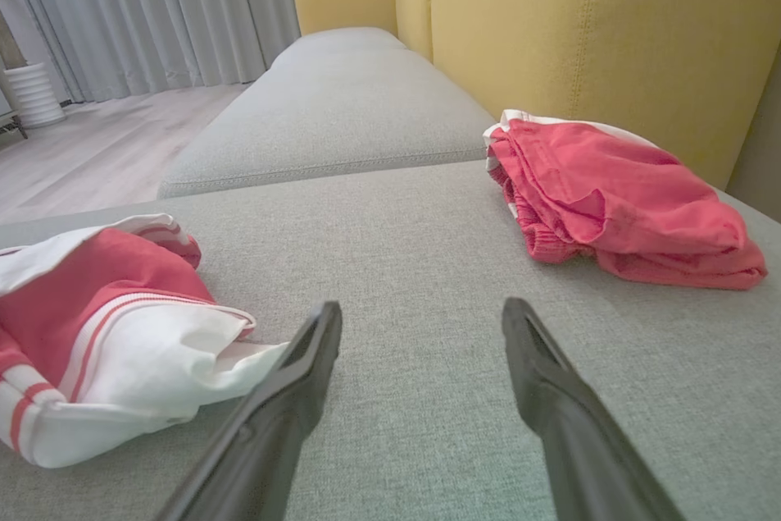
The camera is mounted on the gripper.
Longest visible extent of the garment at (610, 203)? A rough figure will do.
About 0.18 m, I think.
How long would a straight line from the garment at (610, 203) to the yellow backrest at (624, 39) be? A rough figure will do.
Best guess: 0.40 m.
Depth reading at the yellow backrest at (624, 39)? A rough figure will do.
Approximately 0.48 m.
